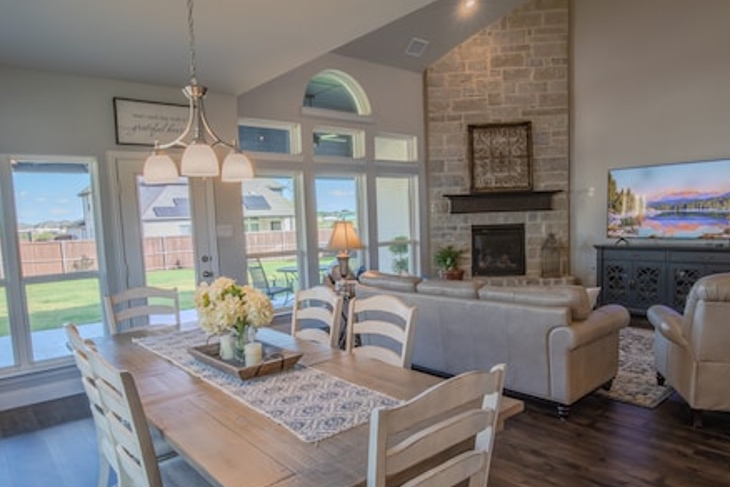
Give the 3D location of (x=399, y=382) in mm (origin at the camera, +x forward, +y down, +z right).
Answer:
(1897, 539, 131)

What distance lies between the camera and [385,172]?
21.4 feet

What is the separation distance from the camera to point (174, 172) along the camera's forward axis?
7.83 ft

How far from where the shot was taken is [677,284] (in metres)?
5.59

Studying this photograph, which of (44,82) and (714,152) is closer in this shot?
(44,82)

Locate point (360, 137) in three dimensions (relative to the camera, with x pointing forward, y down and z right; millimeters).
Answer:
(6216, -1291, -53)

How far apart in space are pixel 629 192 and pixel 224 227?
4.86m

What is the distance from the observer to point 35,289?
3967mm

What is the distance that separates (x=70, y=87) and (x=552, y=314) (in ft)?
13.0

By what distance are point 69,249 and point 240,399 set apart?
3.12m

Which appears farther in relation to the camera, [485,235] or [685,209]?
[485,235]

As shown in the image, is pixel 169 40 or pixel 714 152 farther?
pixel 714 152

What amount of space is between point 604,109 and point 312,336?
558cm

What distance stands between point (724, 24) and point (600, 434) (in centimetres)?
511

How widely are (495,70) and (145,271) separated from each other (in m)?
5.18

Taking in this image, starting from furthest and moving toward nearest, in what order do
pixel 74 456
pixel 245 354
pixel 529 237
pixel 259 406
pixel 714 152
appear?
pixel 529 237 → pixel 714 152 → pixel 74 456 → pixel 245 354 → pixel 259 406

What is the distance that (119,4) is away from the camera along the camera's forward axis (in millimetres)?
2861

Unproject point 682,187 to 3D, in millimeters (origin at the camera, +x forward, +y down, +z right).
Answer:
(5767, -633, 3660)

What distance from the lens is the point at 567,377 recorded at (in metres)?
3.09

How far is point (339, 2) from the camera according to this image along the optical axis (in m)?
2.97

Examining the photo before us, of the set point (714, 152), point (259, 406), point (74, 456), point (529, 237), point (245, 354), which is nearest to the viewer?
point (259, 406)

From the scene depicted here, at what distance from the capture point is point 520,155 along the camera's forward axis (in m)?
6.92

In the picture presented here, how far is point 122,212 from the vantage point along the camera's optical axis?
4.24 m
